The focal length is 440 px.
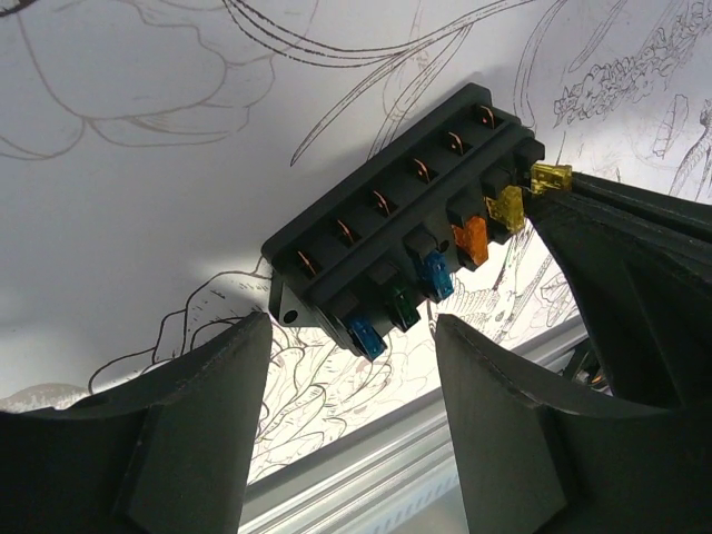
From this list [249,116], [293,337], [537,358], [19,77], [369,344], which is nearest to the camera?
[19,77]

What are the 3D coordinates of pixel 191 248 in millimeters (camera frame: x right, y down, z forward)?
(-46, -6, 122)

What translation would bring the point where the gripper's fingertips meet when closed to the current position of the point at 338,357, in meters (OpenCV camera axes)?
(-0.002, 0.021, 0.041)

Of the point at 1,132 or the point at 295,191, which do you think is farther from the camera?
the point at 295,191

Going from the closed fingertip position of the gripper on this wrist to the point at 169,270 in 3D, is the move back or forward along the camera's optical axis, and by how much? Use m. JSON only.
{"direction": "back", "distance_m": 0.028}

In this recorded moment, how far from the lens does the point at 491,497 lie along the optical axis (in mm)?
88

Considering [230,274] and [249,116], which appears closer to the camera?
[249,116]

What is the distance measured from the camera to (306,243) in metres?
0.135

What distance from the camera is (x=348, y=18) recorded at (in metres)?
0.114

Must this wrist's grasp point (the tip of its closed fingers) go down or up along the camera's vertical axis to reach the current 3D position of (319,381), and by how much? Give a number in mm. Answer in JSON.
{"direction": "down", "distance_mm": 31}

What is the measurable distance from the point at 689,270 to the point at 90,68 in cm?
14.6

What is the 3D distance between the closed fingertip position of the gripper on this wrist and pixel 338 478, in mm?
145

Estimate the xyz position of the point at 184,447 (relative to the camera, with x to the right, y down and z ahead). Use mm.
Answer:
(-30, 31, 75)

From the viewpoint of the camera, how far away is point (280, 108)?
0.380 ft

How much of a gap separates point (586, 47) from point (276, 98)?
0.140 m

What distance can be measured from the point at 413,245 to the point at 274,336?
63 millimetres

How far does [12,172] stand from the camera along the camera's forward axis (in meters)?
0.089

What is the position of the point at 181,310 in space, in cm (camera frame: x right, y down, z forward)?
(-5.3, 1.3, 13.1)

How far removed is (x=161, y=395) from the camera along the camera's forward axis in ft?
0.254

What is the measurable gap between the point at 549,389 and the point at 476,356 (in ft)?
0.072

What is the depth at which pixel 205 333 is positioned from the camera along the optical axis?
0.141m

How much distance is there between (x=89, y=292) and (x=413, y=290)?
0.301 feet

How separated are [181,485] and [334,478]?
0.636 ft

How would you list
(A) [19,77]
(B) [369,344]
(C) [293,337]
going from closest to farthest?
(A) [19,77]
(B) [369,344]
(C) [293,337]

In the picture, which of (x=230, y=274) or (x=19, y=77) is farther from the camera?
(x=230, y=274)

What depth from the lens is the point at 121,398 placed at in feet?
0.248

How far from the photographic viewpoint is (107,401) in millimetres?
74
